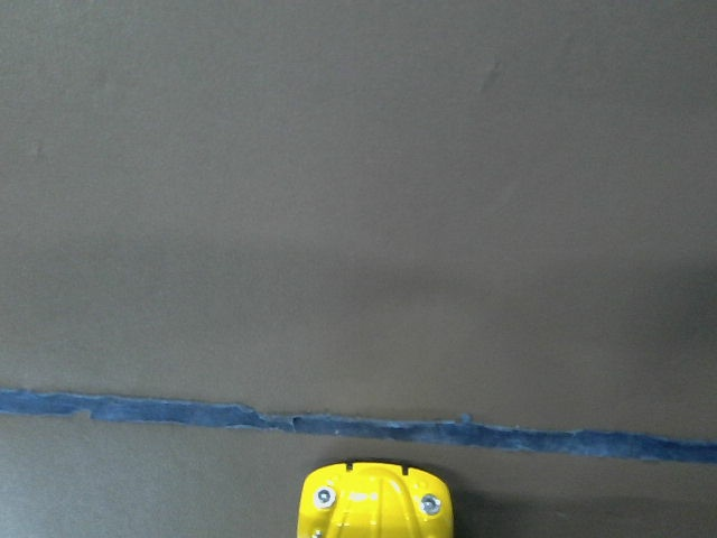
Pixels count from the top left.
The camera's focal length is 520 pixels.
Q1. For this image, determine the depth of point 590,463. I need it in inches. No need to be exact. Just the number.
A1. 7

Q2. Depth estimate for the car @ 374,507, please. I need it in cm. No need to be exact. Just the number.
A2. 15

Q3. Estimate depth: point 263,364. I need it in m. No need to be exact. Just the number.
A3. 0.16

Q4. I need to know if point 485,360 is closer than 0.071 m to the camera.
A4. no

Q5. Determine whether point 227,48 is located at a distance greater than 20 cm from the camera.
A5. no

